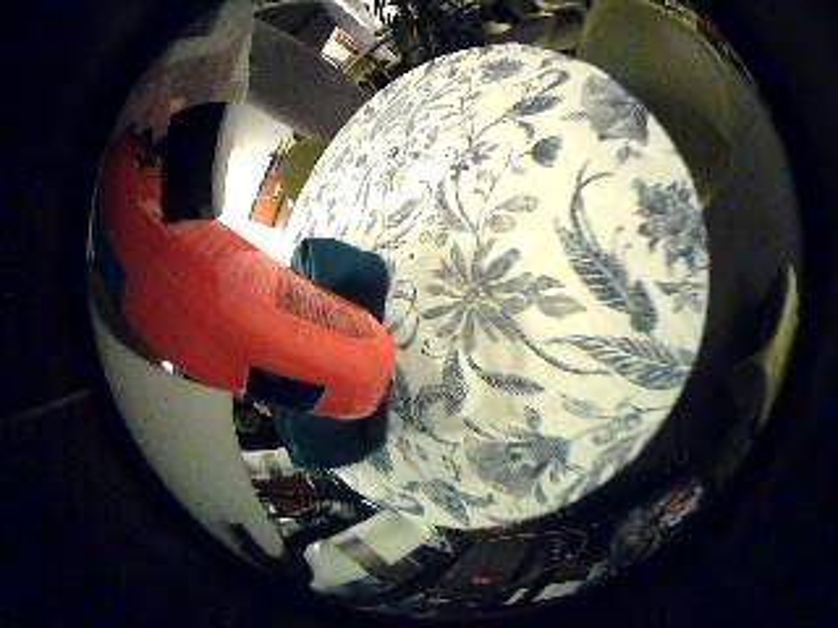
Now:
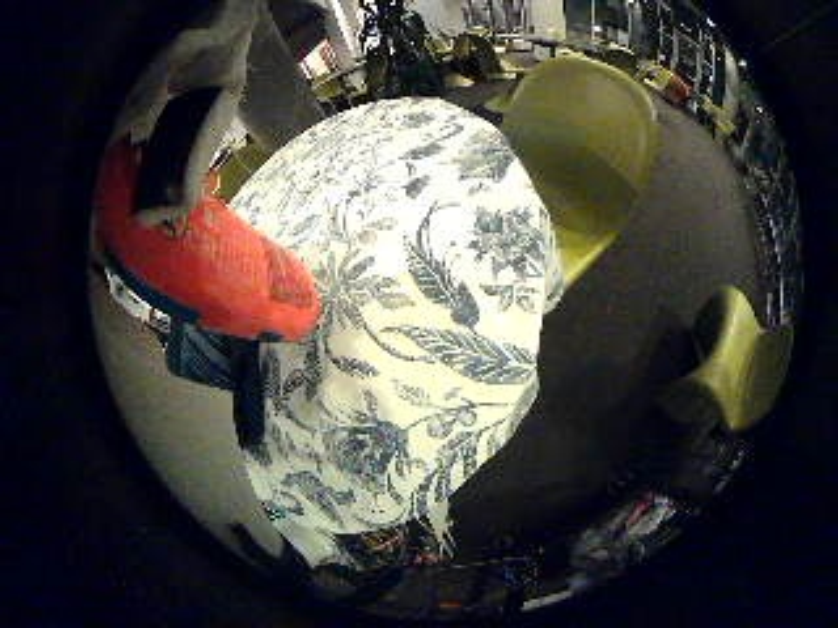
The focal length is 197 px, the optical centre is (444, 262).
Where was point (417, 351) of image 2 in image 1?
[589, 363]
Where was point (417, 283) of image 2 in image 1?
[585, 283]
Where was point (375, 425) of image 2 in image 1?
[536, 439]
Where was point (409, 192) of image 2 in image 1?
[540, 159]
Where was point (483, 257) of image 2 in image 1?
[655, 247]
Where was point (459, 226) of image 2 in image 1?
[622, 205]
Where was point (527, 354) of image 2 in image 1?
[690, 356]
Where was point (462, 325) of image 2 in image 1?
[640, 332]
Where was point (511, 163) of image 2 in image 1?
[648, 120]
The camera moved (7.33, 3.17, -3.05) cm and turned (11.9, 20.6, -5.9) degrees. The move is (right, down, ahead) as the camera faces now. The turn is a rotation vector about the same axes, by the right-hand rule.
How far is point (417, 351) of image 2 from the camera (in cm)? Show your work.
Match in image 1: (589, 363)
Lens distortion: too large to triangulate
Depth by eye ≈ 14.7 cm
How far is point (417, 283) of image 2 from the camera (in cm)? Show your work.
Match in image 1: (585, 283)
Lens distortion: too large to triangulate
Depth by eye ≈ 17.2 cm
